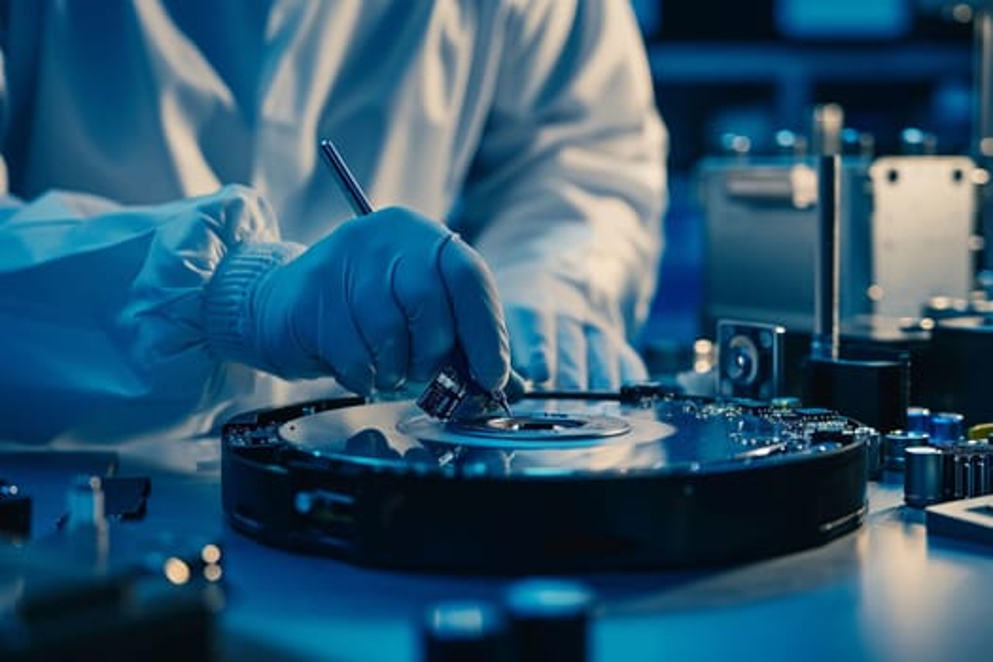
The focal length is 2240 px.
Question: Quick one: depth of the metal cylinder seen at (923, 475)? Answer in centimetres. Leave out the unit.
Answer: 89.6

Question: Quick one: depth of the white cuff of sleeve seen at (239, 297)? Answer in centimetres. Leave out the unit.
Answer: 101.2

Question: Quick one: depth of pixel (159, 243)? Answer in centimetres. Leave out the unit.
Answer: 102.6

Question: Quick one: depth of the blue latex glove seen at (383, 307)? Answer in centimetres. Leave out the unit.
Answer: 94.7

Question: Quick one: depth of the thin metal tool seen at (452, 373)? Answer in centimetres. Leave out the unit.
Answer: 91.6

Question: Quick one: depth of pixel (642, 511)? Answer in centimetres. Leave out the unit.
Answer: 78.1

